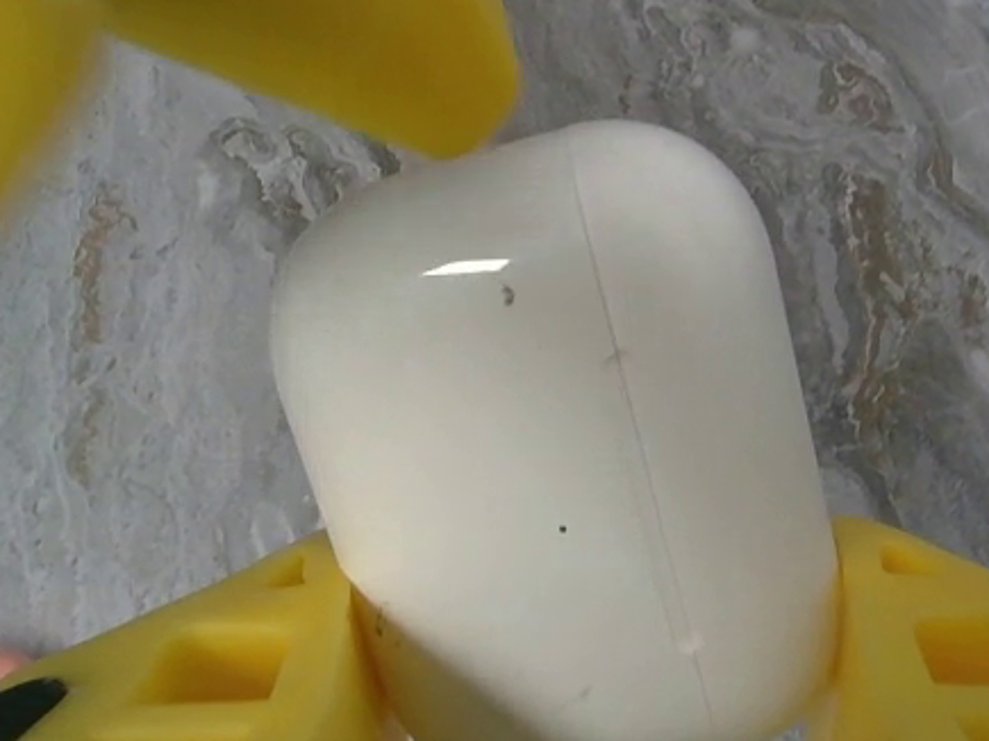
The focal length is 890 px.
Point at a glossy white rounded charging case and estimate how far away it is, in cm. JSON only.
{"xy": [533, 355], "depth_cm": 6.7}
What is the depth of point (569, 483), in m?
0.067
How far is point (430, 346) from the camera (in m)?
0.067
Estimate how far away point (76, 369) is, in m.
0.322
